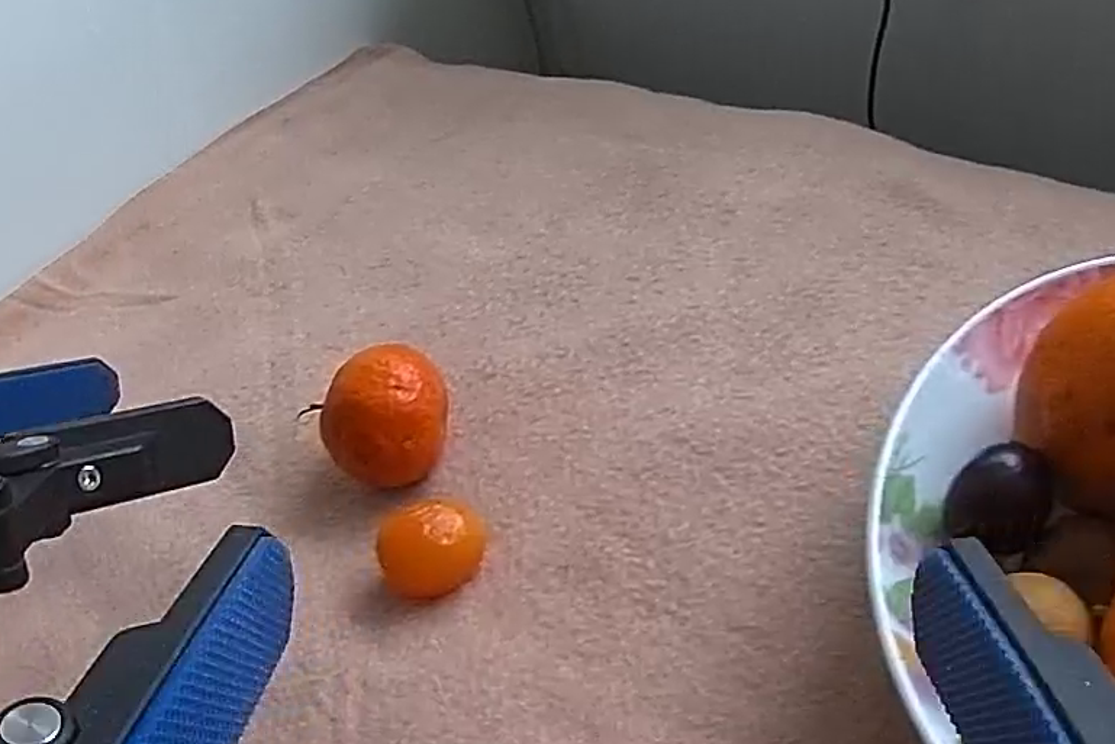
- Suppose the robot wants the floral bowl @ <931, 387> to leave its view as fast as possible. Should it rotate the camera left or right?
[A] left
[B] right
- A
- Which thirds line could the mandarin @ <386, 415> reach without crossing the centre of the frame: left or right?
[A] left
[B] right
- A
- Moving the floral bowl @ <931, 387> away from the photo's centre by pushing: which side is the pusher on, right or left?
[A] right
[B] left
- B
